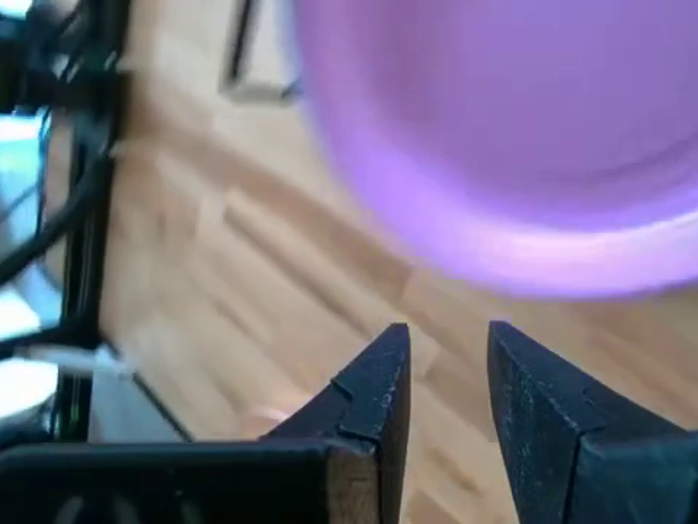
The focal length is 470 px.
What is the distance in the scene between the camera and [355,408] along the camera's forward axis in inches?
2.61

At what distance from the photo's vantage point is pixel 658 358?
27.5 cm

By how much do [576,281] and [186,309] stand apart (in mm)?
553

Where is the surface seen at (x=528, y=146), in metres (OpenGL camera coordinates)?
(0.064, 0.041, -0.161)

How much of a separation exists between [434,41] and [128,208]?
574mm

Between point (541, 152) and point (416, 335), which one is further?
point (416, 335)

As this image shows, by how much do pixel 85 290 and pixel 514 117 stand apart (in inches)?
29.31

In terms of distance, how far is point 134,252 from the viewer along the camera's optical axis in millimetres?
667

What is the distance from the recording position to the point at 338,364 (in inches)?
18.04

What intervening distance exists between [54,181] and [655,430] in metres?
0.868

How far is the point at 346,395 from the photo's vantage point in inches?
2.78

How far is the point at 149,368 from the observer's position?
0.705m

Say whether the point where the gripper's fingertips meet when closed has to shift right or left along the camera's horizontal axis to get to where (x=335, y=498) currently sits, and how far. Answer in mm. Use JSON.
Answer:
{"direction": "left", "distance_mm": 25}

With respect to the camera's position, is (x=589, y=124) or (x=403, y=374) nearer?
(x=403, y=374)

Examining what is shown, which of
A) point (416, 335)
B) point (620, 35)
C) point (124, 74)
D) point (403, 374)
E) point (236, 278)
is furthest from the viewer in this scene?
point (124, 74)

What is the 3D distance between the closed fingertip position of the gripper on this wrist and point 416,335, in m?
0.290

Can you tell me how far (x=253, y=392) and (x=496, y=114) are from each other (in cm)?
46.7

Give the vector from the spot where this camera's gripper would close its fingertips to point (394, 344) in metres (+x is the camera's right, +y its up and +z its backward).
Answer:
(-0.014, 0.003, 0.016)

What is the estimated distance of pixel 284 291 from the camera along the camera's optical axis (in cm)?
48.8

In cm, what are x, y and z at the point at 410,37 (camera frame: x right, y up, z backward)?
(2.4, 8.5, -17.6)

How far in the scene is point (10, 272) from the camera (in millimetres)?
654

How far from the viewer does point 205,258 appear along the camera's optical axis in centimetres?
56.3

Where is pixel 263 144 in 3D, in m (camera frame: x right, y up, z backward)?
(-0.080, 0.113, -0.466)

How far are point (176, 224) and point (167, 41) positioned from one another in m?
0.202

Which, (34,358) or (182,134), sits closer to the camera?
(182,134)

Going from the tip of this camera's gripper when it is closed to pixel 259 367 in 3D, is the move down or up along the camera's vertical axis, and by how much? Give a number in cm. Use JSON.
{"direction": "down", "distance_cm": 9.9}

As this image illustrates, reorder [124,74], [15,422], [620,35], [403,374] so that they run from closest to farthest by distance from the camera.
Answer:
1. [403,374]
2. [620,35]
3. [124,74]
4. [15,422]
